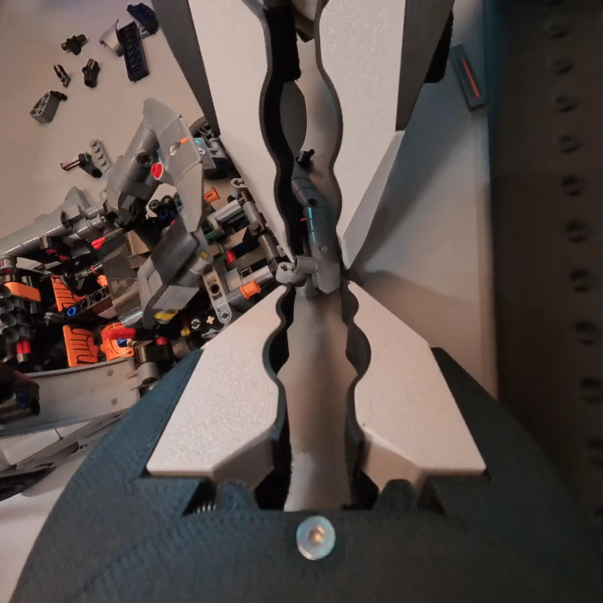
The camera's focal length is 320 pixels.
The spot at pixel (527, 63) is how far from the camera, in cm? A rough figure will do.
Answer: 16 cm
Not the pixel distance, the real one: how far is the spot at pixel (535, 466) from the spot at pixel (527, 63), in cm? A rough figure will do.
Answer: 20 cm
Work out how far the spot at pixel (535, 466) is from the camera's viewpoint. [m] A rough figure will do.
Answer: 0.06 m
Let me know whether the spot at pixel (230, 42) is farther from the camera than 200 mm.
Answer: no
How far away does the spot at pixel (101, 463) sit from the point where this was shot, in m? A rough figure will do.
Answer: 0.06 m
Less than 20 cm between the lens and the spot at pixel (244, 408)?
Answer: yes
